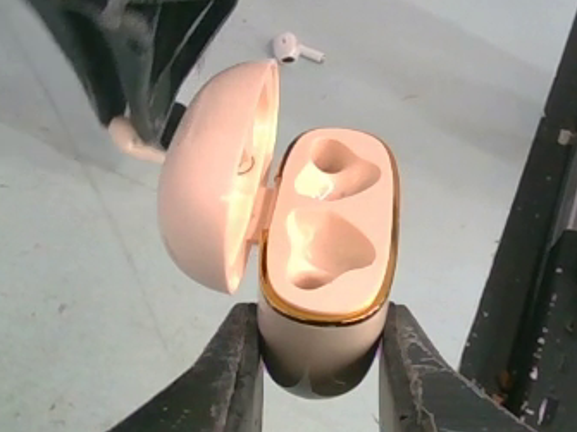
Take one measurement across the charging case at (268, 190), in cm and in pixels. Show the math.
Physical size ≈ 4.7 cm
Edges: (192, 100), (381, 323)
Size in pixels = √((381 − 192)² + (323 − 100)²) = 292 px
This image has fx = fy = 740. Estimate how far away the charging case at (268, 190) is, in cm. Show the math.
Distance = focal length × physical size ÷ size in pixels = 740 × 4.7 ÷ 292 = 11.9 cm
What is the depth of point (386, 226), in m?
0.129
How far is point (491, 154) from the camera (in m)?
0.436
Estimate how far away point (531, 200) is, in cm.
43.0
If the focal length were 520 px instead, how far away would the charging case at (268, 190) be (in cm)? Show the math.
Distance = focal length × physical size ÷ size in pixels = 520 × 4.7 ÷ 292 = 8.4 cm
